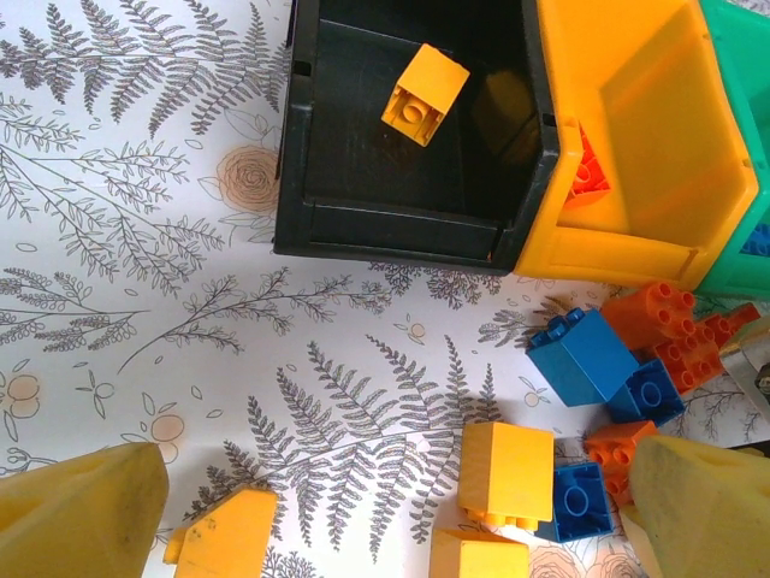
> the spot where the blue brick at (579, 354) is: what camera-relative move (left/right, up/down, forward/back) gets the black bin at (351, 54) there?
11.9 cm right / 17.8 cm down / 5.4 cm back.
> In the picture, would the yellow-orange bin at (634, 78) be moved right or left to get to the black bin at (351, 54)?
Left.
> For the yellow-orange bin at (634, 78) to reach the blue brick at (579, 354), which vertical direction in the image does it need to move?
Down.
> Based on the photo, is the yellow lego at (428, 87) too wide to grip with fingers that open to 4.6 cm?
No.
